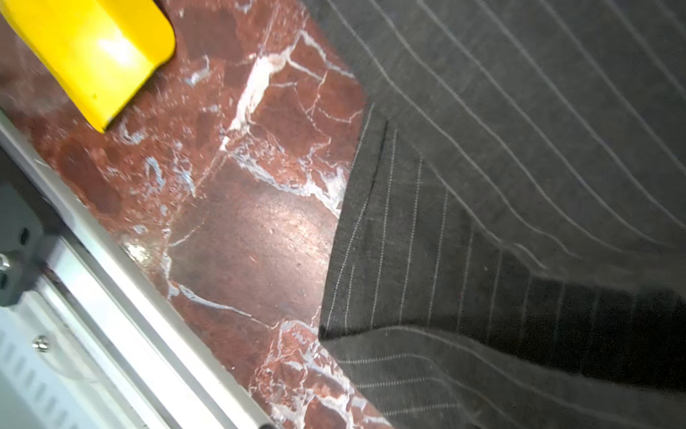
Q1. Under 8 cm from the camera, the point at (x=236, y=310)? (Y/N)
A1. N

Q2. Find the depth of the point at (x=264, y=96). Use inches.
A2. 6.3 in

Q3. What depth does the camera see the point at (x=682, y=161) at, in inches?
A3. 3.8 in

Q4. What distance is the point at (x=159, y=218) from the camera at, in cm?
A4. 18.5 cm

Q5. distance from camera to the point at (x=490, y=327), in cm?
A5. 12.7 cm

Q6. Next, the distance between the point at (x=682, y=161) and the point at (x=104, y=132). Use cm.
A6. 25.1 cm

